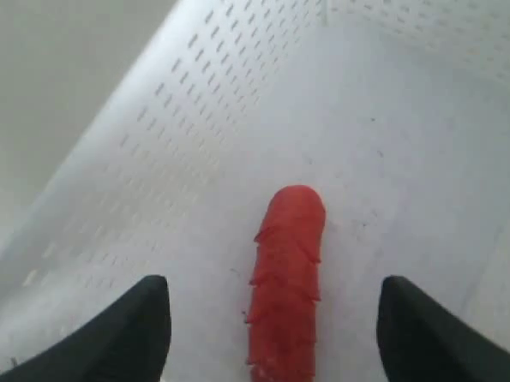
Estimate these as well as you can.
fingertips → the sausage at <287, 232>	2.4 in
